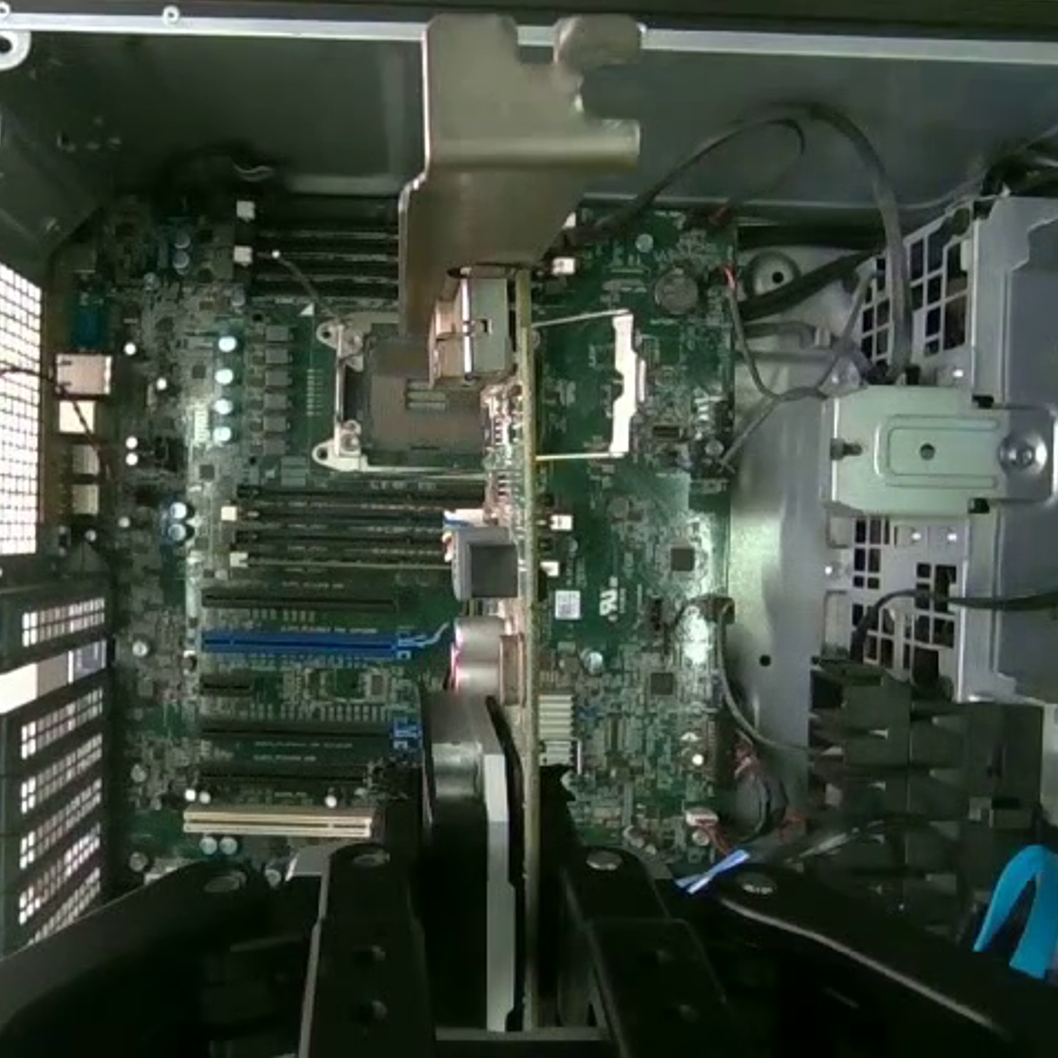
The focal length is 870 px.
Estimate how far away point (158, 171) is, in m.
0.38
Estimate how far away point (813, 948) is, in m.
0.09
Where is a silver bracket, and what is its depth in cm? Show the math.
Location: (915, 450)
Edge pixels: (940, 388), (940, 516)
Apparent size = 516 - 388 = 128 px
True size ≈ 4.9 cm
Distance = focal length × true size / apparent size = 870 × 4.9 / 128 = 33.3 cm
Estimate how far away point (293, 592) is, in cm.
40.4
